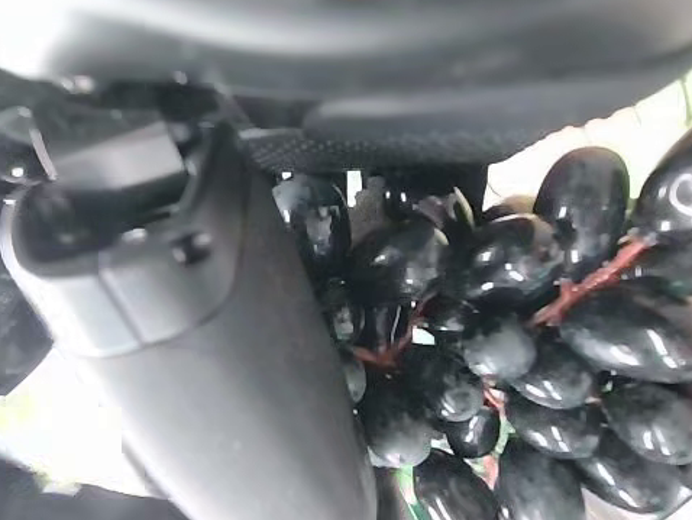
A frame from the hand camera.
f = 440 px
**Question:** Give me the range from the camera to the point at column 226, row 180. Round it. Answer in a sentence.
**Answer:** The camera is separated from the point at column 226, row 180 by 6 centimetres.

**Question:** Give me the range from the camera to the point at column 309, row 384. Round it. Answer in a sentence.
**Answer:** The camera is separated from the point at column 309, row 384 by 8 centimetres.

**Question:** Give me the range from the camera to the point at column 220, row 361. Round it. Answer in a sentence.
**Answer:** The camera is separated from the point at column 220, row 361 by 6 centimetres.

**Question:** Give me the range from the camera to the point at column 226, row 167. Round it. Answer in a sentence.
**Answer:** The camera is separated from the point at column 226, row 167 by 6 centimetres.

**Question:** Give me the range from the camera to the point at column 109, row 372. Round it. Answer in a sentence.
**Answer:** The camera is separated from the point at column 109, row 372 by 6 centimetres.

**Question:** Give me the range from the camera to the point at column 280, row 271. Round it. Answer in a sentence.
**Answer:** The camera is separated from the point at column 280, row 271 by 7 centimetres.

